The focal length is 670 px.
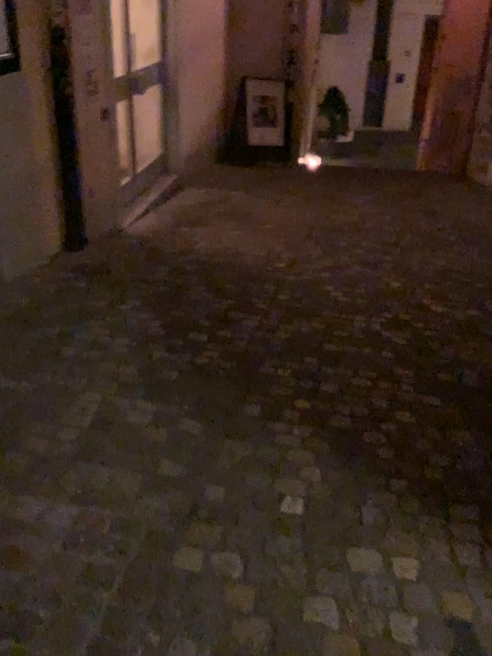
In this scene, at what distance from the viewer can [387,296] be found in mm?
4173

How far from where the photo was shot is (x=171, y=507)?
2019 millimetres

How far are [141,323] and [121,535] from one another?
163 centimetres

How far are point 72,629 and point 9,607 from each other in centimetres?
17

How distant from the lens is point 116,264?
434cm

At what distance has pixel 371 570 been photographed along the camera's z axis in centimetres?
180

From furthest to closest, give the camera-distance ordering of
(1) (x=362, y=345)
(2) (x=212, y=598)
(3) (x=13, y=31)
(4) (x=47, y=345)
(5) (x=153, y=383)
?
(3) (x=13, y=31) > (1) (x=362, y=345) > (4) (x=47, y=345) > (5) (x=153, y=383) > (2) (x=212, y=598)

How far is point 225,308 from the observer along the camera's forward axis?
373 cm

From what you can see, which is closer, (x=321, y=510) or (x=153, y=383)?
(x=321, y=510)

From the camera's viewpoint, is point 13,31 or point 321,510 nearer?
point 321,510

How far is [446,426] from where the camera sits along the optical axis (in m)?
2.61

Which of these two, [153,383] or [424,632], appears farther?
[153,383]

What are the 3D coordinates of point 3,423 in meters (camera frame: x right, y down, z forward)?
(-0.85, 0.34, 2.35)

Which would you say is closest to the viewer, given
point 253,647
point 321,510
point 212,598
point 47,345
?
point 253,647

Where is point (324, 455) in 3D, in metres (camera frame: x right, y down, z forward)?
(0.28, 0.45, 2.36)

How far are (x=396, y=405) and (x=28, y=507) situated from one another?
153 cm

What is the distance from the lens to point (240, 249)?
493 centimetres

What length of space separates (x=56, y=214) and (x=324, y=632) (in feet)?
11.3

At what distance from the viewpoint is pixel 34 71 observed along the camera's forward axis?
12.9 feet

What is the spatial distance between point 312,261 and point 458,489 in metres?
2.77

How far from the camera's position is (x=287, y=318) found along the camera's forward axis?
3680 millimetres

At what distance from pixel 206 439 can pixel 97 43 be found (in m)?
3.19

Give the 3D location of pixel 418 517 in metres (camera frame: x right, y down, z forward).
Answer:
(0.53, 0.59, 2.05)
